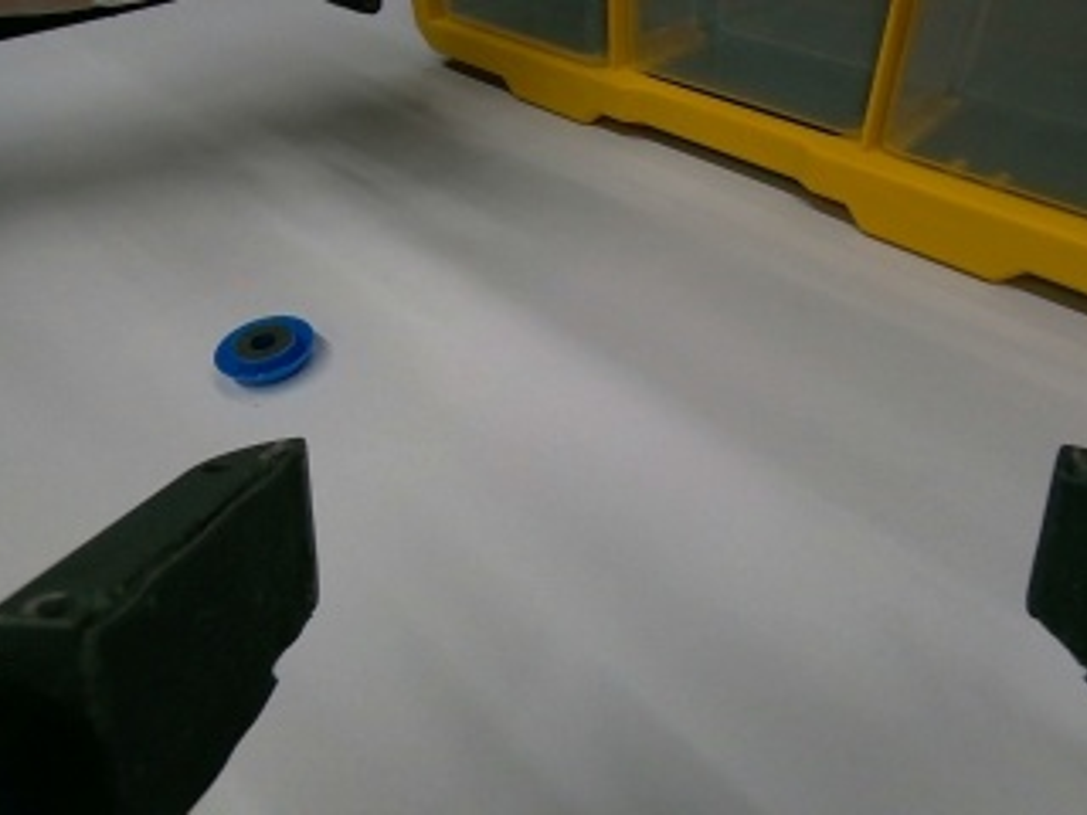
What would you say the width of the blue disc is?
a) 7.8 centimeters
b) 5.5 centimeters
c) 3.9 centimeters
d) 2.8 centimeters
d)

